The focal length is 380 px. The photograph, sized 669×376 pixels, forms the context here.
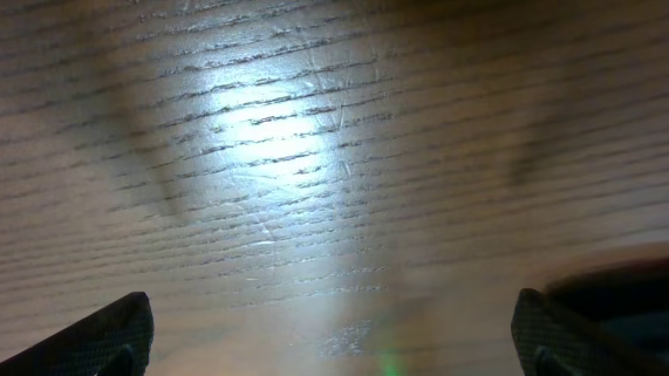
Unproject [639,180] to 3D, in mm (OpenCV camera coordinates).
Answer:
(91, -2, 113)

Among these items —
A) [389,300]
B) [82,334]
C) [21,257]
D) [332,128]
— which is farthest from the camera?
[389,300]

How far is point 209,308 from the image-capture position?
0.14 metres

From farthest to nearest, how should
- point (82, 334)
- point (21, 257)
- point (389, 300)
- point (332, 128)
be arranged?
point (389, 300) → point (21, 257) → point (332, 128) → point (82, 334)

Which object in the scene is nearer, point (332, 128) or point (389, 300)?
point (332, 128)

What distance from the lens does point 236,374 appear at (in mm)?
178

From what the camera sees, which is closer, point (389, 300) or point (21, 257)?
point (21, 257)

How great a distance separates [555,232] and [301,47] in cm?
10.3

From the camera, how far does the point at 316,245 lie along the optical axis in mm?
121

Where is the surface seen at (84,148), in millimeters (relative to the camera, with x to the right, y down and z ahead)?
(-60, -10, 90)

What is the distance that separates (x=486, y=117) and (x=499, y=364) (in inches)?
6.17

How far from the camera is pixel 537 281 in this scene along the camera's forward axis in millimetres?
146

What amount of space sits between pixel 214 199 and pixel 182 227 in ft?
0.05

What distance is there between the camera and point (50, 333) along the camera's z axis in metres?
0.14

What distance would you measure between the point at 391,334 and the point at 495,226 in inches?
2.82

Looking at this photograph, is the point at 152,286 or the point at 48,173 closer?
the point at 48,173

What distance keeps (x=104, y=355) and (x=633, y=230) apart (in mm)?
158

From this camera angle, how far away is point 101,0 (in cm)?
6.9

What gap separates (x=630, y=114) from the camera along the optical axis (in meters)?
0.10

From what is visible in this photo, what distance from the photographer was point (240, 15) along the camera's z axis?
2.88 inches

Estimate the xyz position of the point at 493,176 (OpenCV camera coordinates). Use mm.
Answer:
(45, -3, 107)

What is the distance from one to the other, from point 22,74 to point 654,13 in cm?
13.2

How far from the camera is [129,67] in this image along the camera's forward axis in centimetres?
7.8
